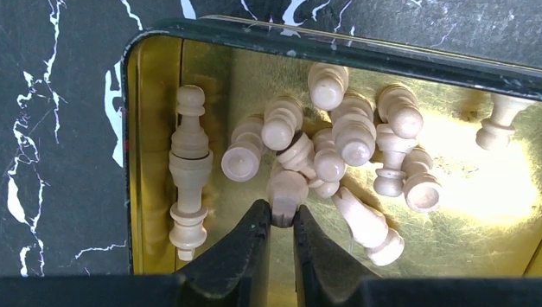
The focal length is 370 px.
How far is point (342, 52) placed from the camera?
0.101 meters

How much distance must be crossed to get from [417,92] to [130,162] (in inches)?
4.27

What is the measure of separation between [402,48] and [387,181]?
5.1cm

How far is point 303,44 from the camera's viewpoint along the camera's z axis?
9.9 cm

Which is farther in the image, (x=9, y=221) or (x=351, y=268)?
(x=9, y=221)

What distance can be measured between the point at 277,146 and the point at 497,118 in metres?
0.077

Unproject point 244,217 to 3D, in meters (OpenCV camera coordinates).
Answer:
(-0.009, 0.021, 0.123)

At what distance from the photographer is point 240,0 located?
14.6cm

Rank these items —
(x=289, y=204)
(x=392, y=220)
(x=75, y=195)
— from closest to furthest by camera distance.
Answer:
1. (x=289, y=204)
2. (x=392, y=220)
3. (x=75, y=195)

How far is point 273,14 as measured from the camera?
0.147 meters

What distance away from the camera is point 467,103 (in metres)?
0.144

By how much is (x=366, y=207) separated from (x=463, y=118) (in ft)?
0.173

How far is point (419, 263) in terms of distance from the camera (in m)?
0.174

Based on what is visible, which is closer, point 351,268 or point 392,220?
point 351,268

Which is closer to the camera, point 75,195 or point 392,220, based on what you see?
point 392,220

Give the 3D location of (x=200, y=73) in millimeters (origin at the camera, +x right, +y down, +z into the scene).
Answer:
(-29, -33, 156)

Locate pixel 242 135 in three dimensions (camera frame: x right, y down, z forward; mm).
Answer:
(-11, -7, 142)

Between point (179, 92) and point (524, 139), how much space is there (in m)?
0.139

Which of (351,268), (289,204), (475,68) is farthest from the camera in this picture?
(289,204)

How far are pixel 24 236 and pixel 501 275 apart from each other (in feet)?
0.814

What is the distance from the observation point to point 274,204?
137mm

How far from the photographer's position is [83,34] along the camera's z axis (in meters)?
0.160

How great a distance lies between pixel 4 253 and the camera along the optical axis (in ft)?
0.704
